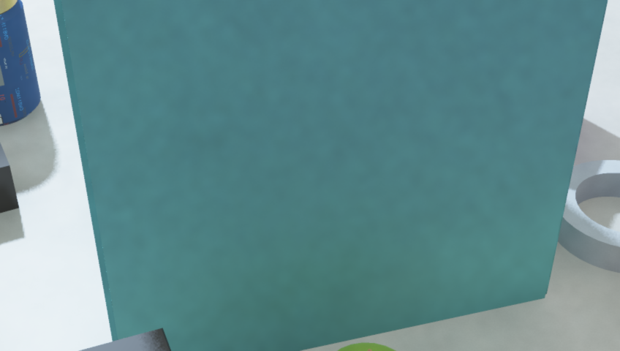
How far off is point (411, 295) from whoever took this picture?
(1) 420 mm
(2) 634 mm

2

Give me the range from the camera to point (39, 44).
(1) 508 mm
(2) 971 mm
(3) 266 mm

2

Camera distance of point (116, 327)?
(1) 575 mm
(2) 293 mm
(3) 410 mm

1

